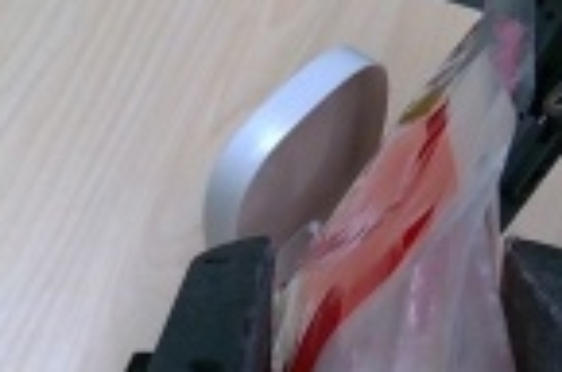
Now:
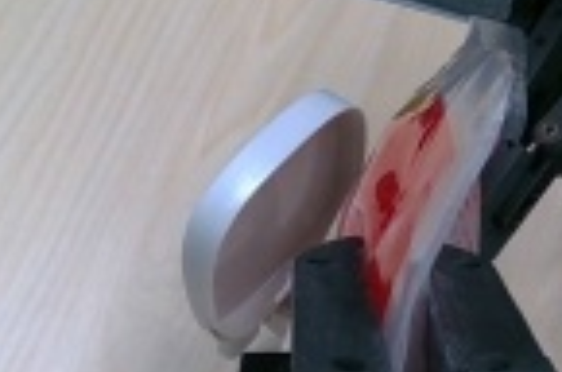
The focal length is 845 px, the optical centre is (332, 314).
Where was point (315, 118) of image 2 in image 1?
[335, 75]
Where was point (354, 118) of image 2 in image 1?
[377, 76]
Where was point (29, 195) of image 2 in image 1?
[36, 172]
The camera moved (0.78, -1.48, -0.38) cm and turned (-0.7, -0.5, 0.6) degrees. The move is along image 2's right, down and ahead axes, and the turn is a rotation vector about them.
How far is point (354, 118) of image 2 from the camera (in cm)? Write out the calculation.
Same point in image 1: (377, 76)
Lens distortion: small
With the camera's turn undone = (377, 76) rotated by (0.7, 0.5, -0.6) degrees = (382, 64)
Shift in y = 64 - 118 = -54 px
Pixels from centre = 64 - 314 = -250 px
Depth = (focal length · move down - pixels from centre · move ahead) / shift = (845 · (-1.48) - (-250) · (-0.38)) / (-54) = (-1250.6 - 95) / (-54) = -1345.6 / (-54) = 24.9 cm
